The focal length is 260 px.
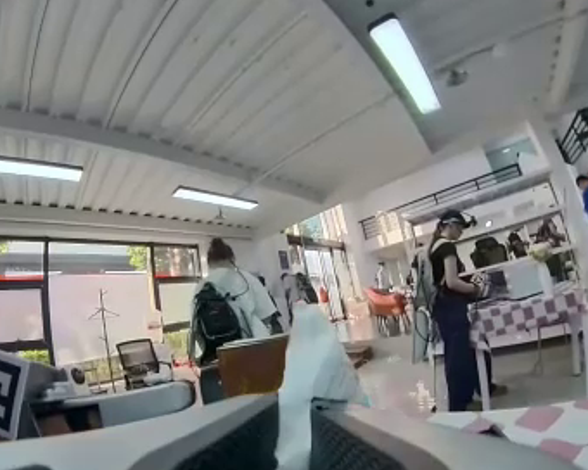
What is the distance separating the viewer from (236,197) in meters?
3.376

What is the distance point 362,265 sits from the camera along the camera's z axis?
5046 mm

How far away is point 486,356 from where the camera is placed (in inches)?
64.25

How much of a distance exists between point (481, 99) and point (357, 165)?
1876 mm

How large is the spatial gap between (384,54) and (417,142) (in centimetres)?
191.5

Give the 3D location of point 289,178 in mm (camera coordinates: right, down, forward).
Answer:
(-64, -843, 3887)

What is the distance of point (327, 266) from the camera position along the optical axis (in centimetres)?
521.0

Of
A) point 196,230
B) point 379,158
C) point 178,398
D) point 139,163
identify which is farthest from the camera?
point 196,230

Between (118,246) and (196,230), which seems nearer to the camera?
(118,246)

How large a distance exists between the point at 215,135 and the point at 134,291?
113.61 inches

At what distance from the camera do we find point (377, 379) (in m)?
2.757

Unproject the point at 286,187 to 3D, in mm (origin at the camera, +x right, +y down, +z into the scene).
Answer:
(-116, -714, 3890)

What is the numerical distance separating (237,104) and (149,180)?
1666 millimetres

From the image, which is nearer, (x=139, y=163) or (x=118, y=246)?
(x=139, y=163)

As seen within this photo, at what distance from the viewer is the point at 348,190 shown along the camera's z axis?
4319mm

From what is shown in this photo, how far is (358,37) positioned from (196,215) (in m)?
3.723

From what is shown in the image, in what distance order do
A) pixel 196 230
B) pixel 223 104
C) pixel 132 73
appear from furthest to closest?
pixel 196 230, pixel 223 104, pixel 132 73

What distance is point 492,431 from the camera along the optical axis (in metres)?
0.214

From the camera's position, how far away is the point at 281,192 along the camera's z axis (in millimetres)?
3794

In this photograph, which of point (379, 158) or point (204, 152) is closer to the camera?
point (204, 152)

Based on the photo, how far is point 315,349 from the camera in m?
0.113

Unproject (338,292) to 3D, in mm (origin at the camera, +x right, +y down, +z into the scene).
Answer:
(894, 1161, 5117)

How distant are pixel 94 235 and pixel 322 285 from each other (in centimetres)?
415.7
